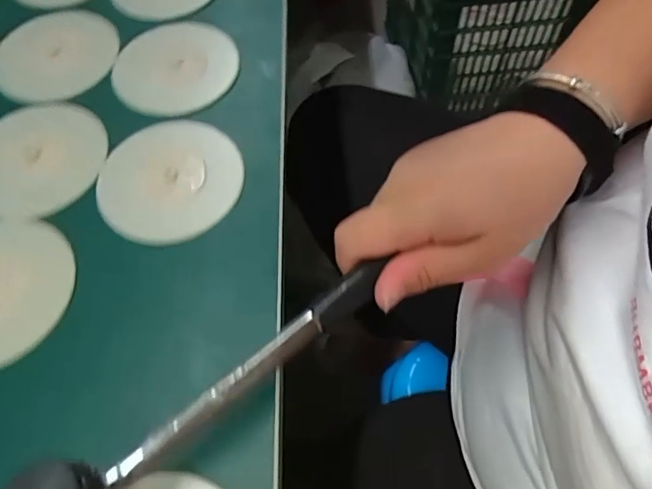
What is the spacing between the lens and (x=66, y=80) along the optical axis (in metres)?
0.362

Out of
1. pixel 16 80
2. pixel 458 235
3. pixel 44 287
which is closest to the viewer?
pixel 458 235

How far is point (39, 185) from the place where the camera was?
312mm

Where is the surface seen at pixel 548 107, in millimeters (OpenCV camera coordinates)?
(122, -75, 276)

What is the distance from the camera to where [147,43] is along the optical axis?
368 mm

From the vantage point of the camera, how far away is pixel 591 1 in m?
0.917

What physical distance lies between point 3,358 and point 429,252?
0.221 meters

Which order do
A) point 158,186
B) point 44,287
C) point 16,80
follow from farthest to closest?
point 16,80
point 158,186
point 44,287

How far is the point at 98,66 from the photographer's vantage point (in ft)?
1.200

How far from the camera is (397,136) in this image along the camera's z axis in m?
0.577

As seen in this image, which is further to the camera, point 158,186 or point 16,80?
point 16,80

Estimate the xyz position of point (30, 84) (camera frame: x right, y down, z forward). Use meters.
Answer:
(-0.206, -0.112, 0.358)

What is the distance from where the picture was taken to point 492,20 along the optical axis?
37.56 inches

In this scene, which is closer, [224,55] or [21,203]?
[21,203]

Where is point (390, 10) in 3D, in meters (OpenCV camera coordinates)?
(0.161, -0.579, 1.250)

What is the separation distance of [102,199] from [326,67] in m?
0.830

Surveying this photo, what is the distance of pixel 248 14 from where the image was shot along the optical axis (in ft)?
1.272

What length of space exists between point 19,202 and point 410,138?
0.407 meters

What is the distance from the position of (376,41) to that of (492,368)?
1.035 meters

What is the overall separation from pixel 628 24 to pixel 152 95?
300mm

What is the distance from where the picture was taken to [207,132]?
331mm

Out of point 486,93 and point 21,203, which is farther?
point 486,93

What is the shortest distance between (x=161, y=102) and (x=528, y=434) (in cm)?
31.7
